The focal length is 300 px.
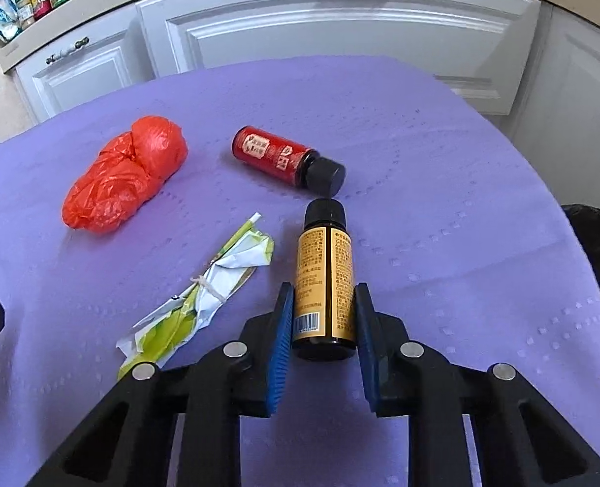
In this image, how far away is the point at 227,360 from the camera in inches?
3.02

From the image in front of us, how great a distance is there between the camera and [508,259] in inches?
5.11

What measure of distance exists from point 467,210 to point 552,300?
7.1 centimetres

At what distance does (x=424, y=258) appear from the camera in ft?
0.45

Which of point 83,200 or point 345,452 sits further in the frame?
point 83,200

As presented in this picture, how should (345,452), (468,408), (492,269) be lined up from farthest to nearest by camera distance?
(492,269) → (345,452) → (468,408)

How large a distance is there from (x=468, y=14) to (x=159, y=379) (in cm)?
65.2

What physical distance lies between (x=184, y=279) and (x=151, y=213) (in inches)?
2.32

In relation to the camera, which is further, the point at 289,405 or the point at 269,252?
the point at 269,252

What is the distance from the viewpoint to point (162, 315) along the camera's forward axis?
0.370 feet

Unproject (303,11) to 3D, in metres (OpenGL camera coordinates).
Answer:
(-0.003, 0.376, -0.390)

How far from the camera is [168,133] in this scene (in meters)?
0.17

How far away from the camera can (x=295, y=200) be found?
16.9 centimetres

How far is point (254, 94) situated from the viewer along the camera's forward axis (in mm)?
250

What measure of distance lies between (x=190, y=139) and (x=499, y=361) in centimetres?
24.6

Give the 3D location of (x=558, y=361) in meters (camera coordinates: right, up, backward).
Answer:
(0.116, -0.059, -0.094)

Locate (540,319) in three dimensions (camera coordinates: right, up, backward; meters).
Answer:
(0.113, -0.039, -0.108)

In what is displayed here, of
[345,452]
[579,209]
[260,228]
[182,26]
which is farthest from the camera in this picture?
[182,26]

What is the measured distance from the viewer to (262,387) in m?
0.07

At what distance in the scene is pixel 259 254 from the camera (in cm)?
13.2

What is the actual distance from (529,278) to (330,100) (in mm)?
200

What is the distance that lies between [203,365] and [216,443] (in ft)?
0.09

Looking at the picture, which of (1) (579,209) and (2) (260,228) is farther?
(1) (579,209)
